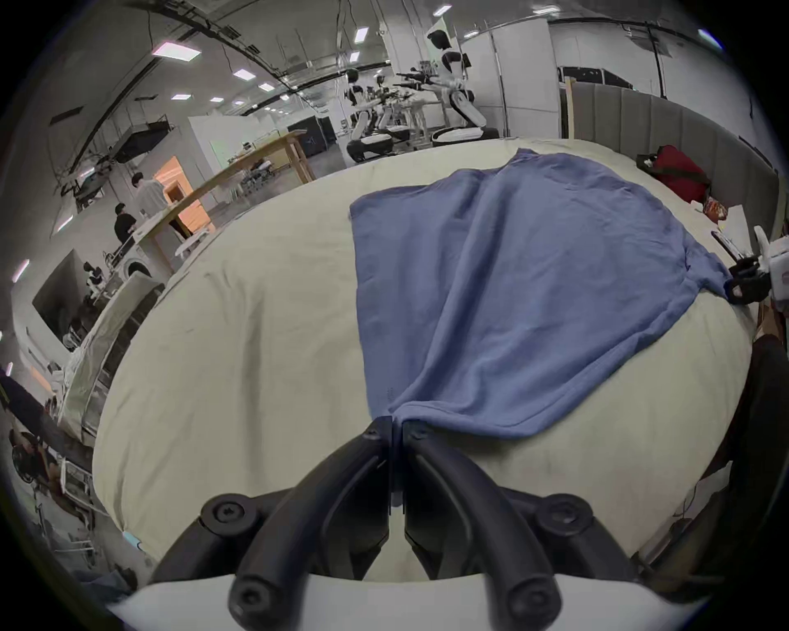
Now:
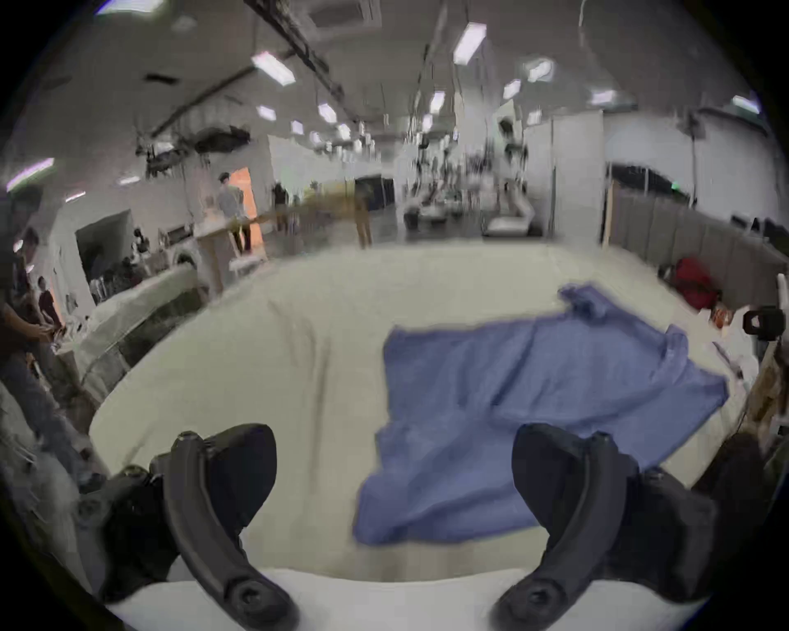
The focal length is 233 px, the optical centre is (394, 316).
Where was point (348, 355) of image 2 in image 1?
[288, 294]
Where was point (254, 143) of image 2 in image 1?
[176, 131]
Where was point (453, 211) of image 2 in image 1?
[399, 133]
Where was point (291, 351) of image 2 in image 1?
[226, 313]
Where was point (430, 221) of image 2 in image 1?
[376, 147]
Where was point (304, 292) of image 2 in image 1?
[241, 245]
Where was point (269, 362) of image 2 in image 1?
[204, 336]
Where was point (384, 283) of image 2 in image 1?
[326, 206]
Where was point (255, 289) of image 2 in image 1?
[195, 264]
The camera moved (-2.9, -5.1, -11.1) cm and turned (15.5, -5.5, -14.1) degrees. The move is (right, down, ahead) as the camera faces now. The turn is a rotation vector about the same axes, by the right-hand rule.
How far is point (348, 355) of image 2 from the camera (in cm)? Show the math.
Match in image 1: (288, 294)
Lens distortion: too large to triangulate
Depth by eye ≈ 41.8 cm
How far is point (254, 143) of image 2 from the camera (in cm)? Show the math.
Match in image 1: (176, 131)
Lens distortion: too large to triangulate
Depth by eye ≈ 474.3 cm
